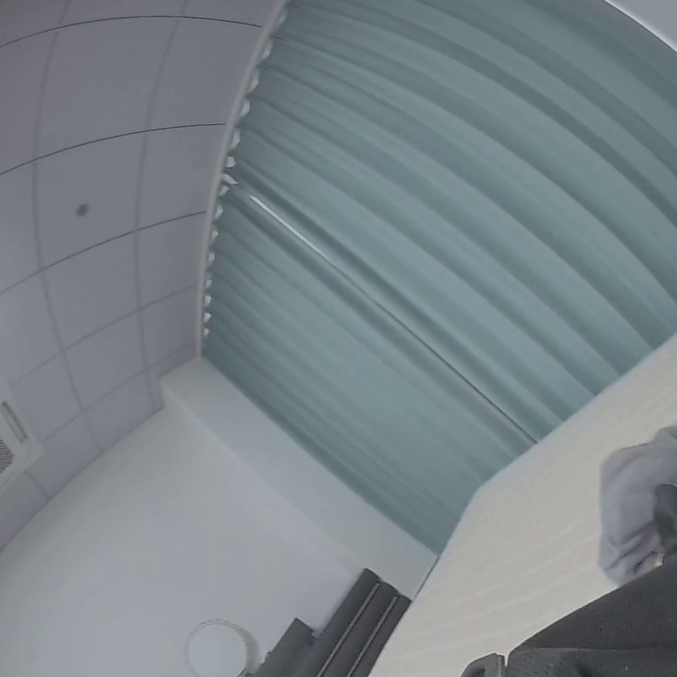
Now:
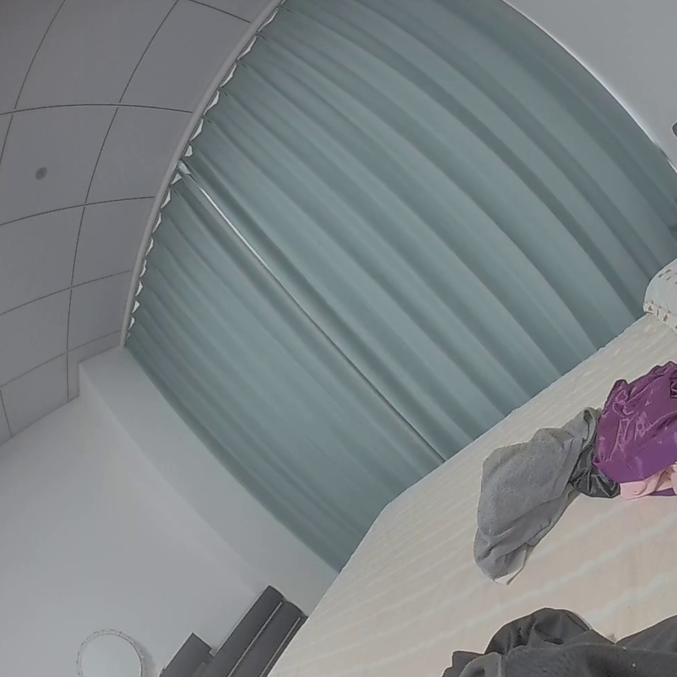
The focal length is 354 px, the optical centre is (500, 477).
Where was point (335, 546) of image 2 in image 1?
[429, 529]
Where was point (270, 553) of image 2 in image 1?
[365, 537]
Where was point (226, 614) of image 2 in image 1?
[326, 597]
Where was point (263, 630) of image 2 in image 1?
[362, 611]
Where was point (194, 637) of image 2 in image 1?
[297, 621]
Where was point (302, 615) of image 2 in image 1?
[402, 597]
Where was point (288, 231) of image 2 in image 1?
[349, 227]
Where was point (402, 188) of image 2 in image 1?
[461, 168]
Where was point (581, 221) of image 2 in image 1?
[656, 181]
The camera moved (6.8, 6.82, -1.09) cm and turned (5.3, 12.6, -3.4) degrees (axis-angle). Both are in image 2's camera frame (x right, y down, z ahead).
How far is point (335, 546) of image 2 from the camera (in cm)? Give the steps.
Match in image 1: (429, 529)
Lens distortion: too large to triangulate
Estimated depth ≈ 260.3 cm
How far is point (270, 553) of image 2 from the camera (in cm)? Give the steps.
Match in image 1: (365, 537)
Lens distortion: too large to triangulate
Estimated depth ≈ 243.0 cm
